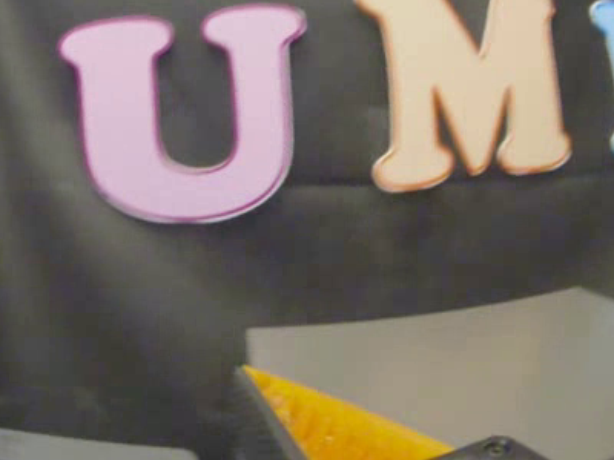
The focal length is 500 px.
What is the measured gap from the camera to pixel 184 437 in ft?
1.037

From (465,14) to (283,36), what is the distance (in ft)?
0.403

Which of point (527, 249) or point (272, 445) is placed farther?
point (527, 249)

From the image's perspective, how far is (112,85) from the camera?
264 mm

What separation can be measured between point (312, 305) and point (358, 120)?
0.131m

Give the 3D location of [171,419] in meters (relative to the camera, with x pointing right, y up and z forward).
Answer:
(-0.080, -0.149, 0.311)

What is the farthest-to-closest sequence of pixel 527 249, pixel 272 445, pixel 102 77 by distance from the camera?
1. pixel 527 249
2. pixel 102 77
3. pixel 272 445

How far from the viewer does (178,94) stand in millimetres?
277

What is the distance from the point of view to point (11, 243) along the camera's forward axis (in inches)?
10.62

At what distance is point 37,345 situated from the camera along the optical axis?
0.935 ft

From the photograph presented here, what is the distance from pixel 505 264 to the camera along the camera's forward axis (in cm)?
32.6

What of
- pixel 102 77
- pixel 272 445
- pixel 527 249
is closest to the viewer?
pixel 272 445

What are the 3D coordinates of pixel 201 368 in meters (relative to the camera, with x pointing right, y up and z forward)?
(-0.062, -0.104, 0.312)

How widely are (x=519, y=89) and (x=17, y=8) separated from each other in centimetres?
32.8

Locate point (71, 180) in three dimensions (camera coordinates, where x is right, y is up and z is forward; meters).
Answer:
(-0.138, 0.033, 0.273)

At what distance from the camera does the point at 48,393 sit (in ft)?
0.954

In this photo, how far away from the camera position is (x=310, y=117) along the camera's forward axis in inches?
11.40

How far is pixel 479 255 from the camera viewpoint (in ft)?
1.056

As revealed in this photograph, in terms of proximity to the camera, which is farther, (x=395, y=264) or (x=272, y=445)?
(x=395, y=264)

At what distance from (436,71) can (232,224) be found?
165 millimetres

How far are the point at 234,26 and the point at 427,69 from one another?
121mm

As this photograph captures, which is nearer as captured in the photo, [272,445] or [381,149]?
[272,445]

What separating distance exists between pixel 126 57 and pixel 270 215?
0.137 m
